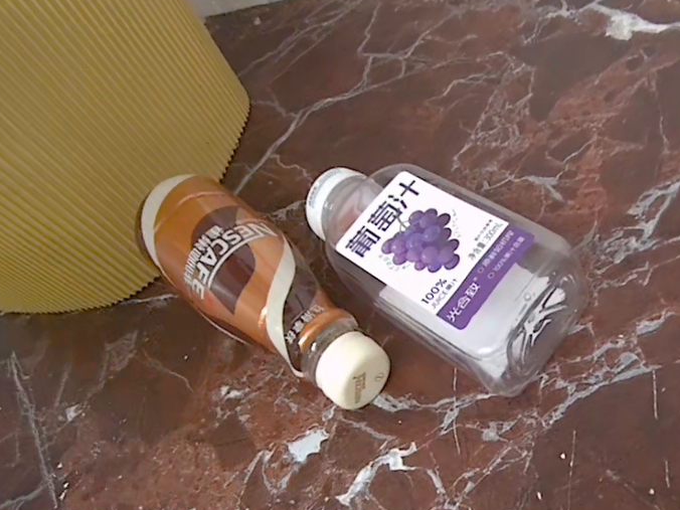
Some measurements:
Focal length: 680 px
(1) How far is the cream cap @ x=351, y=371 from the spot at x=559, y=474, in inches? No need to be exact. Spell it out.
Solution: four inches
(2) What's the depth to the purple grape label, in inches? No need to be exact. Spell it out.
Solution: twelve inches
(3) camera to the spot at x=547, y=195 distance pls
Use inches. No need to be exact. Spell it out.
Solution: fourteen inches
